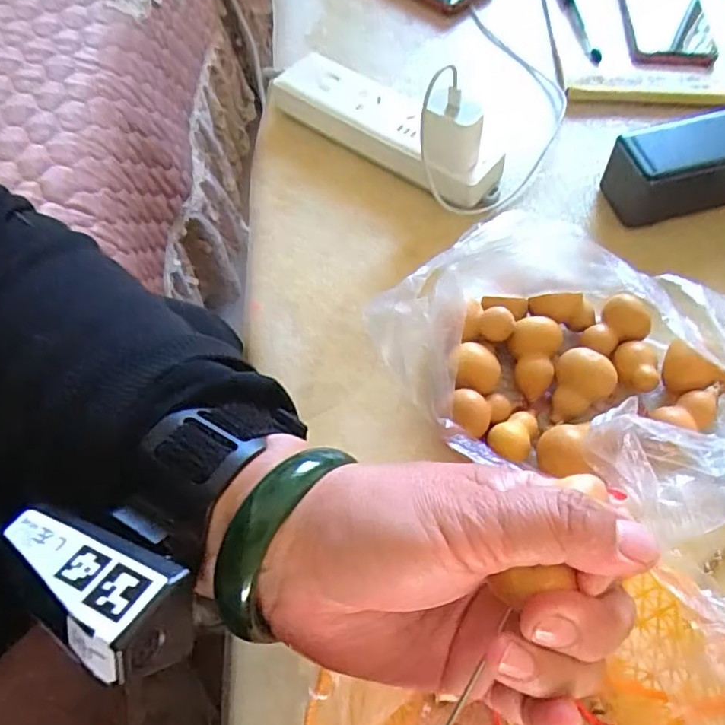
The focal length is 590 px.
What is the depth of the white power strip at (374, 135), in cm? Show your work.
Edge pixels: (287, 68), (499, 185)
True size: about 19.7 cm
Size in pixels = sqrt((499 - 287)^2 + (185 - 68)^2) = 242 px
Depth = focal length * true size / size in pixels = 590 * 19.7 / 242 = 48.0 cm
